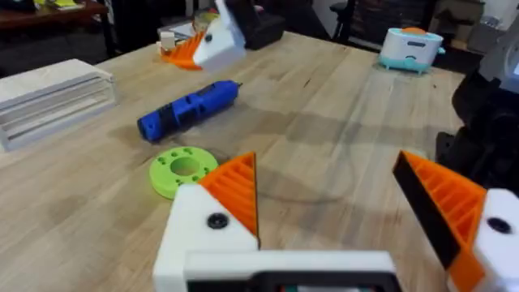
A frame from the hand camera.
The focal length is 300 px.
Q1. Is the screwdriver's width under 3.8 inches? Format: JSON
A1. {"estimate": true}

